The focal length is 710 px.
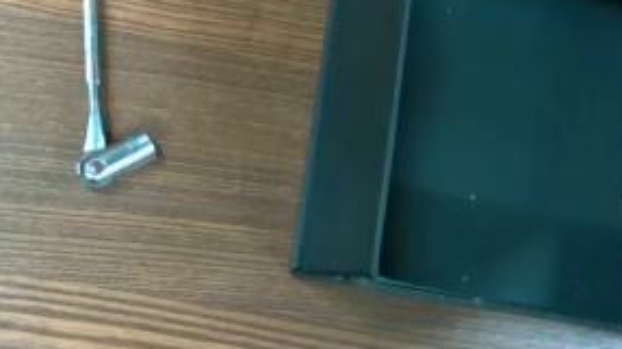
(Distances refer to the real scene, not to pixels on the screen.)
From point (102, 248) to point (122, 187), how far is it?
1.12 inches

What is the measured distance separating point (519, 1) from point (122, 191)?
0.230 meters

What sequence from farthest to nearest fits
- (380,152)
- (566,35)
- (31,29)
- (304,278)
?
(566,35) > (304,278) > (31,29) > (380,152)

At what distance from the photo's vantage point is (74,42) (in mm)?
310

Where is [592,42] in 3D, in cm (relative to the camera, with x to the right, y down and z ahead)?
(14.9, -7.2, 39.9)

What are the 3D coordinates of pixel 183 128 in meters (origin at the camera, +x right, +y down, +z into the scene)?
(-0.060, -0.021, 0.323)

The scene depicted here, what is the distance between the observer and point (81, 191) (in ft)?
1.000

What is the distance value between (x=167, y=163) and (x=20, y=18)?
0.095 m

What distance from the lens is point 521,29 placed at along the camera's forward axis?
15.18 inches

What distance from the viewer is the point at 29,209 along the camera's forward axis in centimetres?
29.6

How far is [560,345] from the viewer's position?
14.87 inches

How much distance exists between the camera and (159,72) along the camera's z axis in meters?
0.321

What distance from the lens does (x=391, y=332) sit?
347 mm

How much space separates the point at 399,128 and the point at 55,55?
17.0cm

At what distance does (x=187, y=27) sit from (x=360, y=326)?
6.44 inches

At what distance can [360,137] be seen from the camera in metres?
0.286

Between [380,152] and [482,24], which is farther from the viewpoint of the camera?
[482,24]

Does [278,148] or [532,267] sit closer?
[278,148]

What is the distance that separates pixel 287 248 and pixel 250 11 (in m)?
0.115

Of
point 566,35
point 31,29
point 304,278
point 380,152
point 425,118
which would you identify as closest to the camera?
point 380,152

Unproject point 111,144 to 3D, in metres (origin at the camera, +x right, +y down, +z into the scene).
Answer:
(-0.091, -0.014, 0.311)

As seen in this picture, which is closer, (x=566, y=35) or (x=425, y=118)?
(x=425, y=118)

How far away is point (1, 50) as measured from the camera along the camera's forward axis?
0.298 meters
